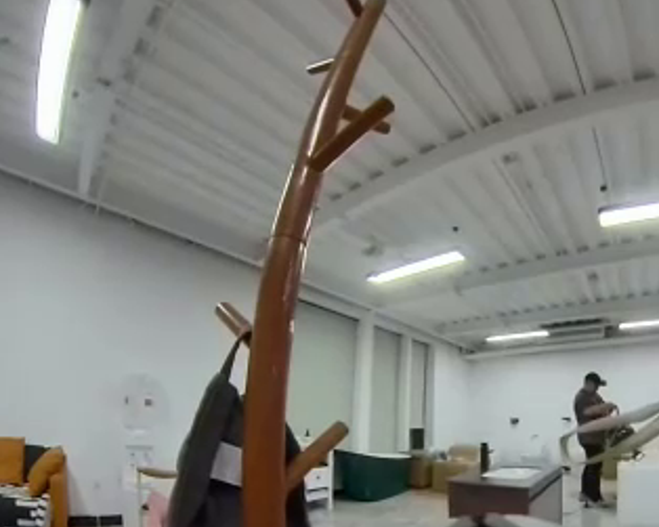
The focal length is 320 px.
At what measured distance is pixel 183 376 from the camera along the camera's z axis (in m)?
3.02

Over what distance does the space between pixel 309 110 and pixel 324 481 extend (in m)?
3.32

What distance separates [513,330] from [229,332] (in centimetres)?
378.7

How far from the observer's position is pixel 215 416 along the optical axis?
24.0cm

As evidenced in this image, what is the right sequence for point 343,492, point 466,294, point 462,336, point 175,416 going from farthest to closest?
1. point 462,336
2. point 466,294
3. point 343,492
4. point 175,416

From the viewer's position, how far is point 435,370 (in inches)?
171.45

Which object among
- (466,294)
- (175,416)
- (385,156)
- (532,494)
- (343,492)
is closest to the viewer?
(532,494)

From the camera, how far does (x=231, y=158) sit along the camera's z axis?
2.68 meters

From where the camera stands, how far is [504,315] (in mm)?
4303

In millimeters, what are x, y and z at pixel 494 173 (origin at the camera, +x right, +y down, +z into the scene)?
(1145, -736, 2208)

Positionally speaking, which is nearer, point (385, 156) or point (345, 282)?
point (385, 156)

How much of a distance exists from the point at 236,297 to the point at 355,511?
2.59 m

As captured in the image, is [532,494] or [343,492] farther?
[343,492]

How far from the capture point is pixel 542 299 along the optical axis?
3.74m

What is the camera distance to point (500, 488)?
1.04 metres

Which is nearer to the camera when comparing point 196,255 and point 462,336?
point 196,255

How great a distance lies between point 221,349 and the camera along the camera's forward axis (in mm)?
3327

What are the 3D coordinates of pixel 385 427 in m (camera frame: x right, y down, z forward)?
(0.682, 2.353, 4.225)

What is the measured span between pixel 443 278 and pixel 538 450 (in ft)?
9.97

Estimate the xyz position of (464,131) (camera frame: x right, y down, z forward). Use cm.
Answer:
(79.7, -90.5, 198.7)

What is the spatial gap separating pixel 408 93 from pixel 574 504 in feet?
13.59

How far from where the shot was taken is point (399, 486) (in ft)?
11.12

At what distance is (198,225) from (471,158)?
2651 mm
